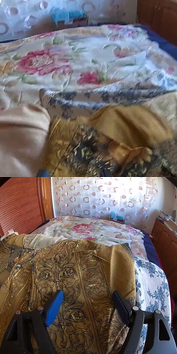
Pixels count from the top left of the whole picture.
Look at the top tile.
depth of the point at (23,16) (metres):
1.611
the point at (171,19) z-depth (metres):
1.593
the point at (163,75) or the point at (26,118) in front:
point at (26,118)
the point at (90,113) camera depth (metres):
0.452
the point at (94,152) depth value (metres):
0.117
